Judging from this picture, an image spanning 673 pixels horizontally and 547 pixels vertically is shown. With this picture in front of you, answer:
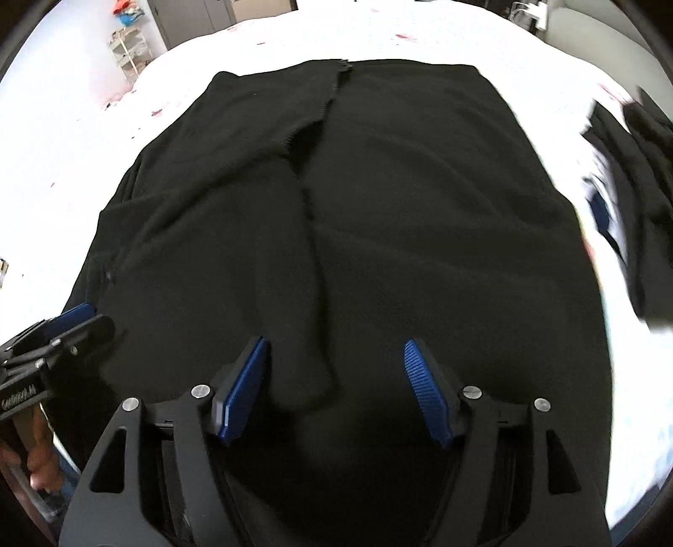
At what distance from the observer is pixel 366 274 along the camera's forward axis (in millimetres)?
138

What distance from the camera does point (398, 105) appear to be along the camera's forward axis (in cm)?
20.7

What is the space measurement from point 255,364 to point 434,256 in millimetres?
110

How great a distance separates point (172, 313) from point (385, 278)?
0.432ft

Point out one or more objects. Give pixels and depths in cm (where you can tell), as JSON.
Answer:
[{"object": "zipper", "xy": [332, 97], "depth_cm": 21.6}, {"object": "white shelf", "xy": [126, 51]}]

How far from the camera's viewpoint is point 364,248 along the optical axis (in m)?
0.14

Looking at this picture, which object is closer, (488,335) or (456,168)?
(488,335)

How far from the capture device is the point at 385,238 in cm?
14.7

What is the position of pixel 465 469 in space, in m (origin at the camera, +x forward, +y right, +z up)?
(0.042, 0.030, -0.045)

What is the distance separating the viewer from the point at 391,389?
114 millimetres

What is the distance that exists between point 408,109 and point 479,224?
142mm

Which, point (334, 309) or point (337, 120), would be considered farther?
point (337, 120)

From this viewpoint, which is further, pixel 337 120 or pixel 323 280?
pixel 337 120

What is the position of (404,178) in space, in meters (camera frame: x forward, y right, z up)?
(0.166, 0.047, 0.068)

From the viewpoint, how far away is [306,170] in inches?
7.03

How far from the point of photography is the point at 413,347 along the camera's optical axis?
0.337 feet

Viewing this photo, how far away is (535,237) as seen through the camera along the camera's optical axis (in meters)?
0.14
